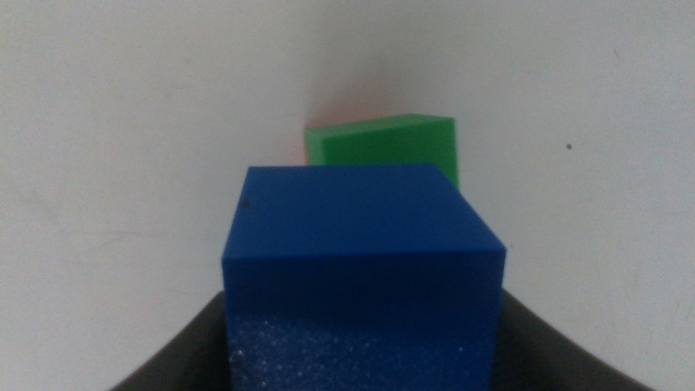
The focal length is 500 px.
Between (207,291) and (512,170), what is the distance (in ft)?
0.600

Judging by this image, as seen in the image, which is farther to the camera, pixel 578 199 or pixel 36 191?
pixel 578 199

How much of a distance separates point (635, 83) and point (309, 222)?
0.265 m

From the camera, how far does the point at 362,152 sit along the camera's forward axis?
0.613ft

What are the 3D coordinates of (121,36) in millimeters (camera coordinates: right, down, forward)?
(-108, -76, 242)

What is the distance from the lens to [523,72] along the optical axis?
0.919ft

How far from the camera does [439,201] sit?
139 millimetres

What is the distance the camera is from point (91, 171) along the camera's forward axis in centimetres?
25.0

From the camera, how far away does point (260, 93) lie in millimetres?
258

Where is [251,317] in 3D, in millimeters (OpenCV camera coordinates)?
(-17, 22, 91)

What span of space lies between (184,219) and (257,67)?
0.087m

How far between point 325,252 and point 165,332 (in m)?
0.209

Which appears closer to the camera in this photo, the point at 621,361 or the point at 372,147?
the point at 372,147

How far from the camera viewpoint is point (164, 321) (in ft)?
0.880

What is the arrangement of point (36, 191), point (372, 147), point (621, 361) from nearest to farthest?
1. point (372, 147)
2. point (36, 191)
3. point (621, 361)

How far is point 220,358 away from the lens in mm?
94

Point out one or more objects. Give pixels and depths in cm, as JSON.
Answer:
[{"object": "green cube", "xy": [384, 146], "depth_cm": 19.1}, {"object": "blue cube", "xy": [362, 274], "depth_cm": 9.4}]

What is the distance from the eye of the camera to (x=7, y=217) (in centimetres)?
24.6
